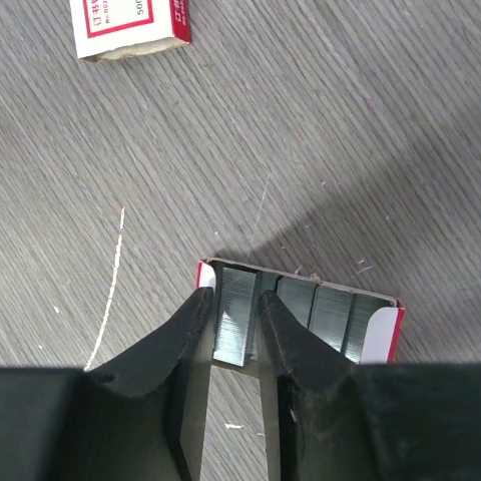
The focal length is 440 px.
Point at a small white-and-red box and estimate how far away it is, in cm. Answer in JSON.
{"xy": [120, 27], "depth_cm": 14.6}
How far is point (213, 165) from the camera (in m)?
0.157
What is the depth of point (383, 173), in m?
0.139
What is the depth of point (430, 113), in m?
0.131
